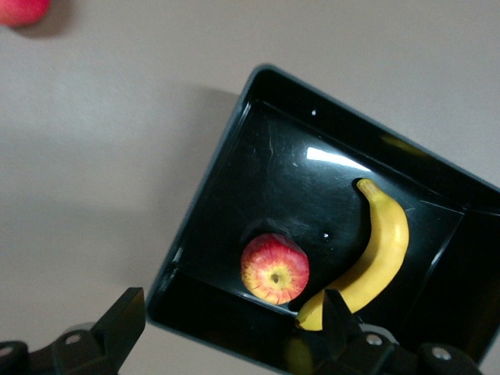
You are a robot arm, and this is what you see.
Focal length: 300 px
[INFO] approach-axis distance from fingertips to the banana seen at (x=377, y=266): 168mm
[INFO] the banana seen at (x=377, y=266) horizontal side vs hand: Right
[INFO] the apple seen at (x=275, y=265) lateral position vs fingertips: Right by 33mm
